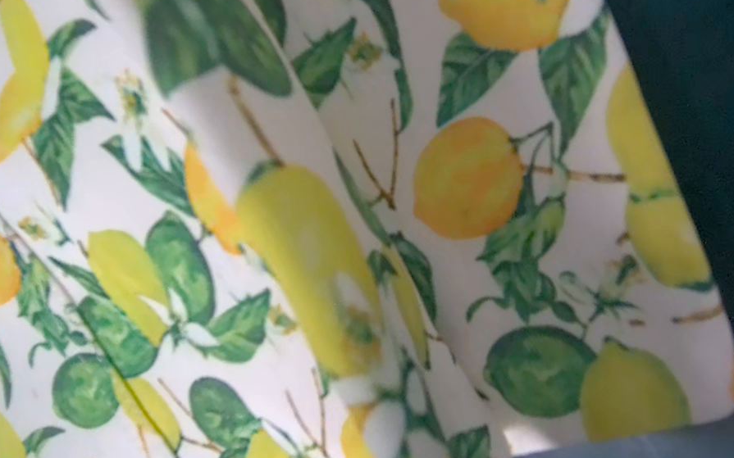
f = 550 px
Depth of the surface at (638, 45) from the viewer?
about 8.9 cm

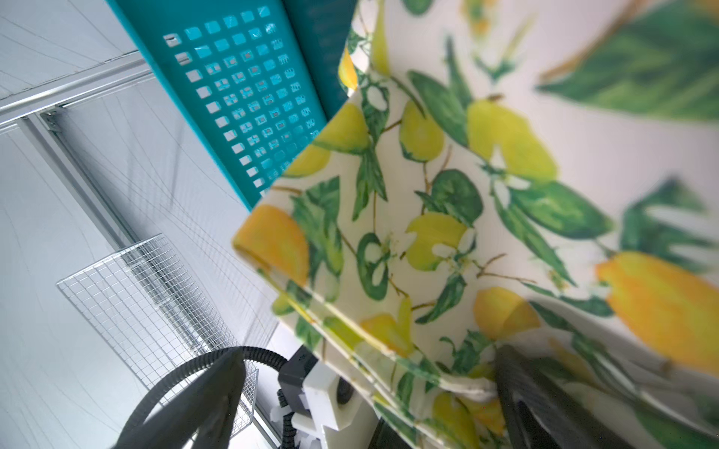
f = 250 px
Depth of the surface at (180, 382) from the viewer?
about 20.3 cm

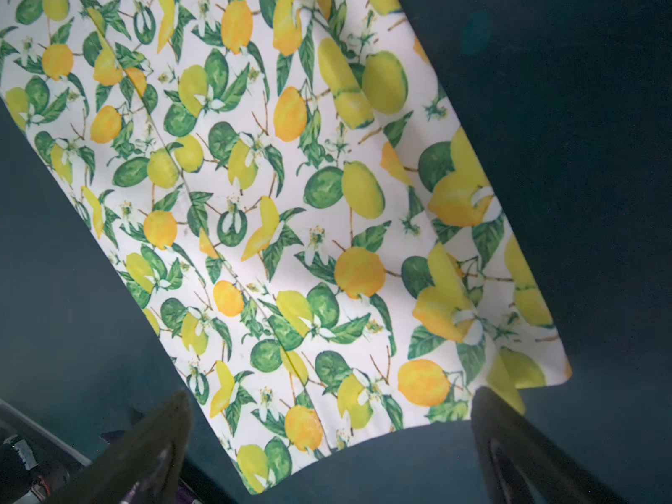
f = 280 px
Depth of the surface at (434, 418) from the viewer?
about 13.3 cm

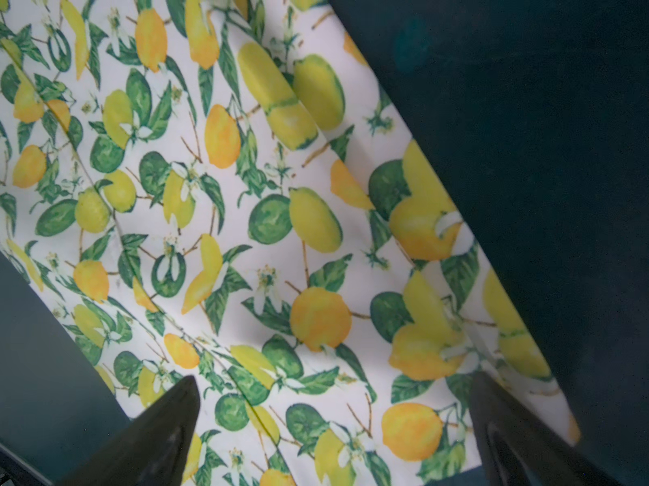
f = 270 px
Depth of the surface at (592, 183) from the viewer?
about 7.7 cm

